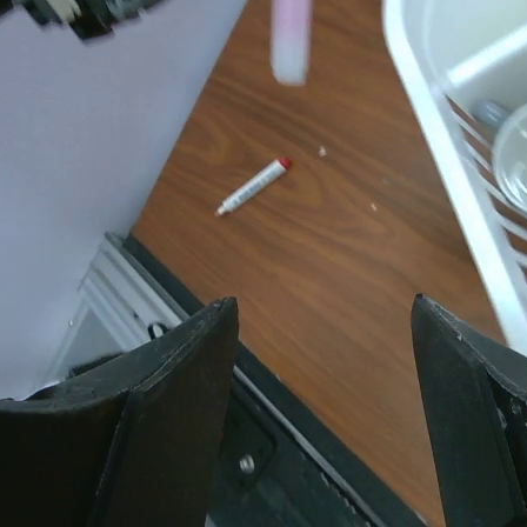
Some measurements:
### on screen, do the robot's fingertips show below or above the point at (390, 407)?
above

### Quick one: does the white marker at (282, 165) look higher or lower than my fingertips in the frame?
higher

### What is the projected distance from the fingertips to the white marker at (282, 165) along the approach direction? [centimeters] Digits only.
30.3

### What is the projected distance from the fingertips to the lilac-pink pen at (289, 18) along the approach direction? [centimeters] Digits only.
10.3

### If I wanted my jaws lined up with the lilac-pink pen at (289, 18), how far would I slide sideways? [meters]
0.013 to the left

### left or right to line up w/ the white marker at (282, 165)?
left

